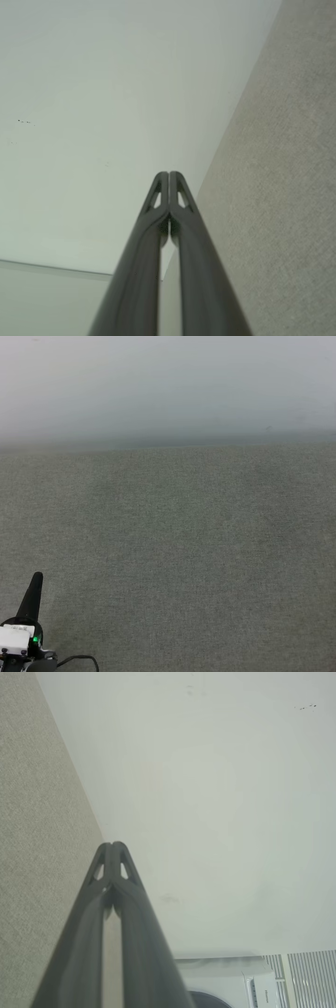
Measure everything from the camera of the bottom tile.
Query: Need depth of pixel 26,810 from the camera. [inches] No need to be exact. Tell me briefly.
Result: Looks like 8 inches.
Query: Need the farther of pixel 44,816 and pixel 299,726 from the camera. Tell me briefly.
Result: Pixel 299,726 sits farther back.
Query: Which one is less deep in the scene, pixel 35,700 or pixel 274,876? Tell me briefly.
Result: Pixel 35,700 is nearer.
